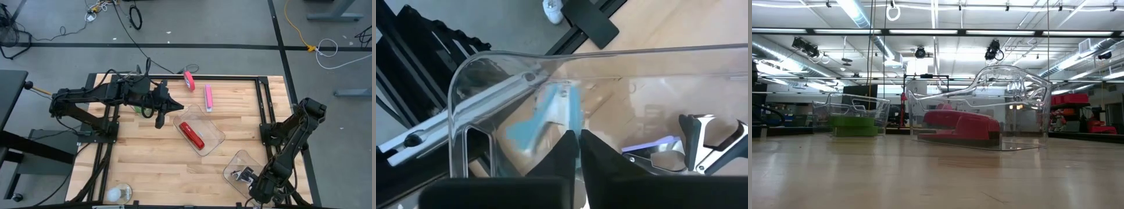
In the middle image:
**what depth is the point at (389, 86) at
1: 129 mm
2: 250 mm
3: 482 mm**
2

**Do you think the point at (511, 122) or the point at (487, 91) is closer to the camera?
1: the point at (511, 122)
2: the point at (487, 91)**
2

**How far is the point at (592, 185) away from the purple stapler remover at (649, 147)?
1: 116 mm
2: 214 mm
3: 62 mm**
1

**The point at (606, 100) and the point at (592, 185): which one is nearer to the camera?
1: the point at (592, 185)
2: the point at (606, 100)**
1

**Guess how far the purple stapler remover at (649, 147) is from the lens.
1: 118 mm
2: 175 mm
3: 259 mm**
2

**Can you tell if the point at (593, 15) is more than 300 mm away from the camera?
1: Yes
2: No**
2

